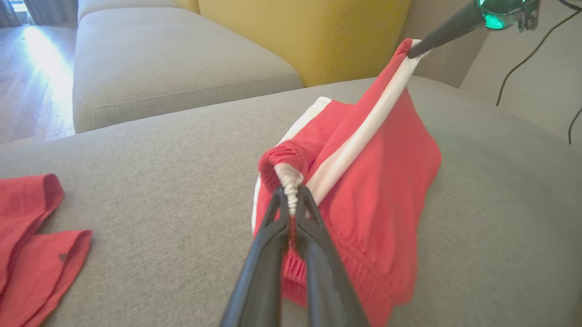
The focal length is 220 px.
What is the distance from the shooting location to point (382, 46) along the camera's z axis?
2.237 ft

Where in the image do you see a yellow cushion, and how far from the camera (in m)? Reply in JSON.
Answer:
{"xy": [313, 32], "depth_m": 0.610}

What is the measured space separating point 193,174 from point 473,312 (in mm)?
279

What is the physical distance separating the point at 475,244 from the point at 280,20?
77.6 cm

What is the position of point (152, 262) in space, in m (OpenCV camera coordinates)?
(-0.104, 0.067, 0.163)

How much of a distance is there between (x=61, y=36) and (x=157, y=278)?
2.951m

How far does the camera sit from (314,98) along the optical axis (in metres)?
0.399

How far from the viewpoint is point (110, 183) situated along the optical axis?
8.46 inches

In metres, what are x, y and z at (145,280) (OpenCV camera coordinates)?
(-0.103, 0.076, 0.154)

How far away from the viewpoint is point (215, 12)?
1.077 m

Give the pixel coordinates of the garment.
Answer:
(378, 181)

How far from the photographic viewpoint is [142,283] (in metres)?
0.152

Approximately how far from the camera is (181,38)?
26.03 inches

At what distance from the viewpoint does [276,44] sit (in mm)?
758

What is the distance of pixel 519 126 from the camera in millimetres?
418

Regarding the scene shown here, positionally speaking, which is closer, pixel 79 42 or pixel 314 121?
pixel 314 121

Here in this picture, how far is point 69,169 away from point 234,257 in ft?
0.698

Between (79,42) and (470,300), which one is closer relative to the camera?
(470,300)

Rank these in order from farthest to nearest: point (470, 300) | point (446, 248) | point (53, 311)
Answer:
1. point (446, 248)
2. point (470, 300)
3. point (53, 311)
